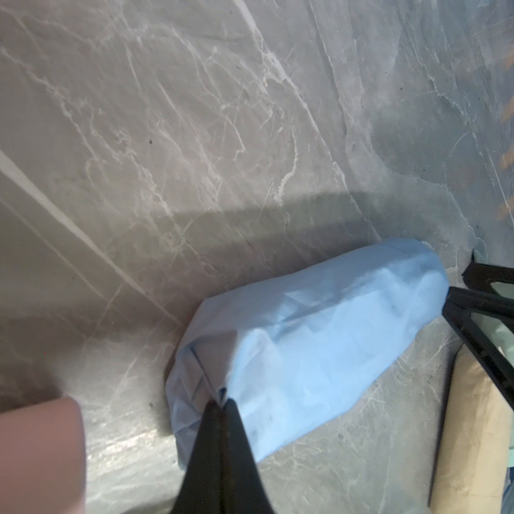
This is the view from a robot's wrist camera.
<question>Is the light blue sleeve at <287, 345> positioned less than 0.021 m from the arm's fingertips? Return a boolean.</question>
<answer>False</answer>
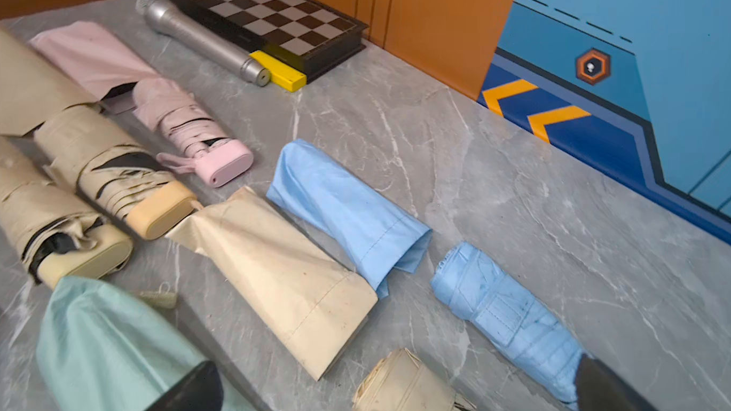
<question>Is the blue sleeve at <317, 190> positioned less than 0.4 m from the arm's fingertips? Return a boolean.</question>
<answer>True</answer>
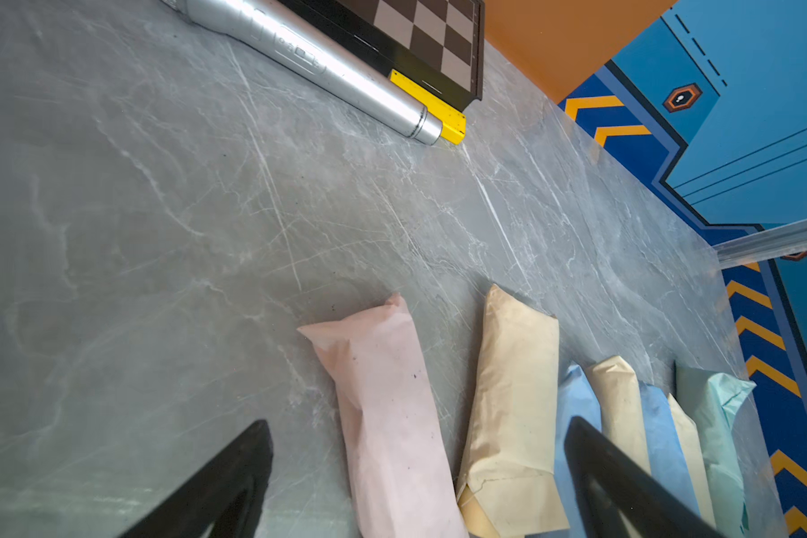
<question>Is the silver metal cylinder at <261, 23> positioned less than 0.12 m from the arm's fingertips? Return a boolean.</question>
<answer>False</answer>
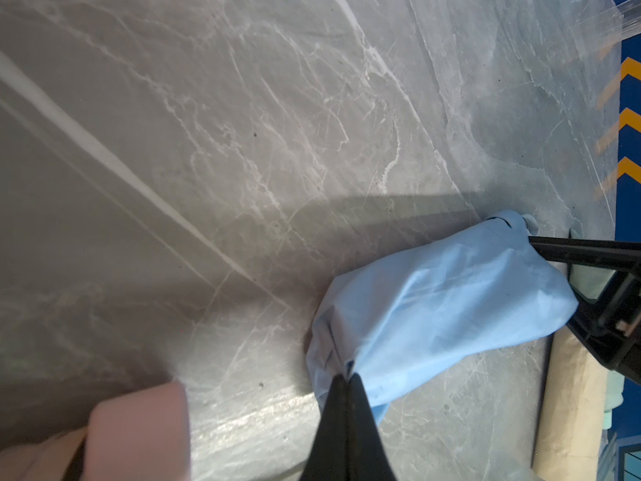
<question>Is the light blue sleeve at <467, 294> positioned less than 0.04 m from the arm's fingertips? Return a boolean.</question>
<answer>False</answer>
